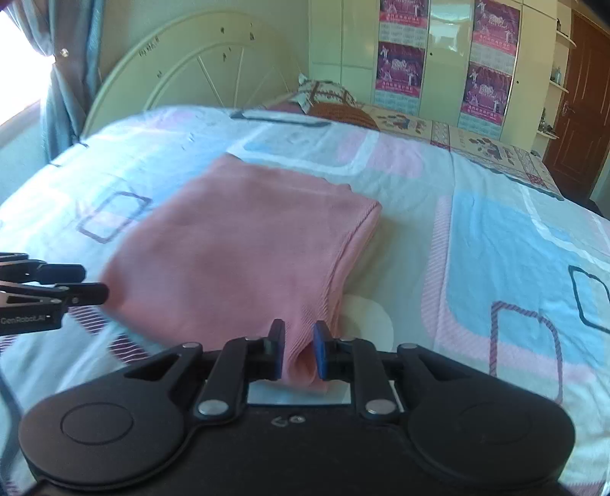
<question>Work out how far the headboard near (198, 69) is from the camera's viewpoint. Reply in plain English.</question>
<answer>Its depth is about 1082 millimetres.</answer>
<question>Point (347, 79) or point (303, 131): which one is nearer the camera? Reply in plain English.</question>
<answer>Point (303, 131), I think.</answer>
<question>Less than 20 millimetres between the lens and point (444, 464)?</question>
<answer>no</answer>
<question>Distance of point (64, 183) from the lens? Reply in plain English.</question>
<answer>Close to 441 millimetres.</answer>
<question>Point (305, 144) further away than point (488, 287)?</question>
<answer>yes</answer>
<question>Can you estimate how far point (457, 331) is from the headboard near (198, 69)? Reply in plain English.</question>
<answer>Best guess: 1448 millimetres.</answer>
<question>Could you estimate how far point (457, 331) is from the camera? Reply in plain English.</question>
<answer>Maybe 231 millimetres.</answer>
